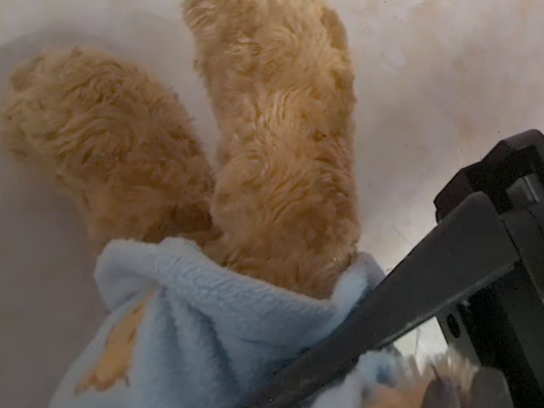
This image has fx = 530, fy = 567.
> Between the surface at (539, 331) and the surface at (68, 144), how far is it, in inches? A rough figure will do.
7 inches
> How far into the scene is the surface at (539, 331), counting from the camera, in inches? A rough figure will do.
5 inches
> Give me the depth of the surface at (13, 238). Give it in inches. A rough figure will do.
11 inches
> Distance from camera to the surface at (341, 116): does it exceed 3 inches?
yes
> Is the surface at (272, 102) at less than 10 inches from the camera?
yes
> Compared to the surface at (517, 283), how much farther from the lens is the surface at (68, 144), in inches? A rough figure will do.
4 inches
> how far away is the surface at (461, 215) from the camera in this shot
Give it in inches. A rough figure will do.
5 inches
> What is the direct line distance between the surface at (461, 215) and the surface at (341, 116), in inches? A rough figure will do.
3 inches
